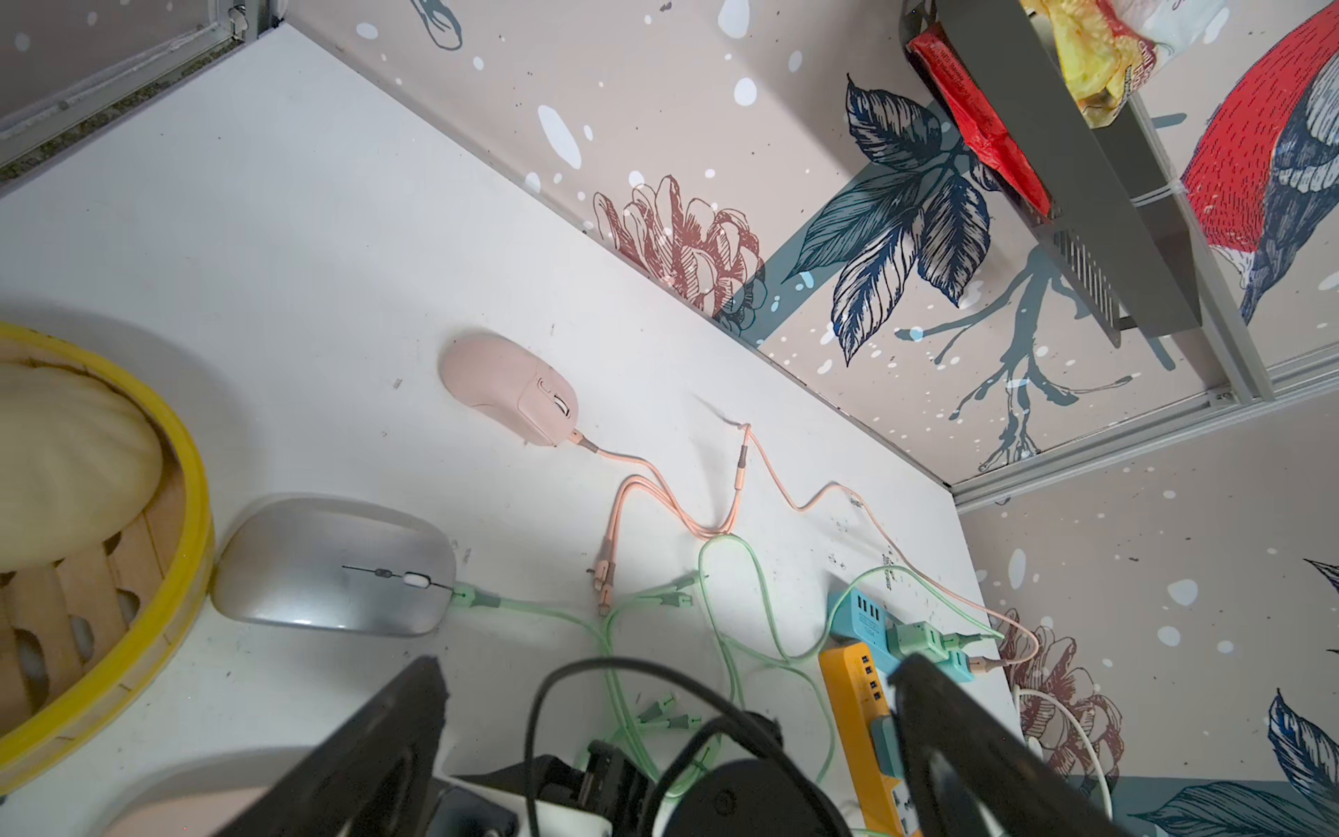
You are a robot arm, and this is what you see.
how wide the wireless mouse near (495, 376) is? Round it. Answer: 5 cm.
